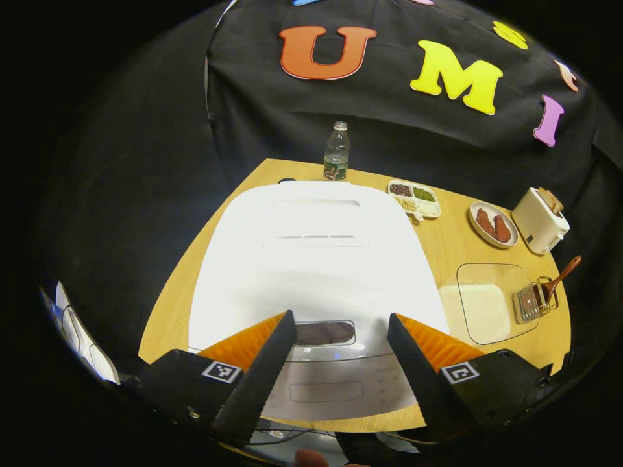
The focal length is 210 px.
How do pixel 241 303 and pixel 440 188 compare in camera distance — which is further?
pixel 440 188

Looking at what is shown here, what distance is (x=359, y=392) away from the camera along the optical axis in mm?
109

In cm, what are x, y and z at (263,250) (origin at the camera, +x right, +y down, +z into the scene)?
(-4.9, 1.9, 20.5)

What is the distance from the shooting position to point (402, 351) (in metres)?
0.102

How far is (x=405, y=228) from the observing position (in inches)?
8.49

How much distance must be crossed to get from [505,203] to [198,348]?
1083 mm

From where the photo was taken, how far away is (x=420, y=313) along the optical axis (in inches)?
5.77

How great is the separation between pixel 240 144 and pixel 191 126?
0.228 meters

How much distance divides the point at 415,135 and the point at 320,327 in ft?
2.301

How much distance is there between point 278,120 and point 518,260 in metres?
0.912

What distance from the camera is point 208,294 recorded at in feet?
0.543

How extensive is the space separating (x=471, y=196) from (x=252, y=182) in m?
0.835

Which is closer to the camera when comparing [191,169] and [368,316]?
[368,316]

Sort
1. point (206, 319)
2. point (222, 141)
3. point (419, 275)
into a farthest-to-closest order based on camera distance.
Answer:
point (222, 141) > point (419, 275) > point (206, 319)

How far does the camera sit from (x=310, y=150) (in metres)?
0.684

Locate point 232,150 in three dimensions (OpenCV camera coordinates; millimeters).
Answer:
(-336, -377, 737)

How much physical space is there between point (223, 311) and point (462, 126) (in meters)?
0.830

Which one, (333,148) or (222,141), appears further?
(222,141)

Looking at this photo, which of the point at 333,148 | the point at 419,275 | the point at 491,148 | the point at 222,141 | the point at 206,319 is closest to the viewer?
the point at 206,319

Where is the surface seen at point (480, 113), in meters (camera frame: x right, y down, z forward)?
(0.552, -0.491, 0.412)

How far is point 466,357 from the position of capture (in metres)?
0.067

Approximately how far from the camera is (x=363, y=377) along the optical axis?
116 millimetres

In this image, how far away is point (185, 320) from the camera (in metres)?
0.283
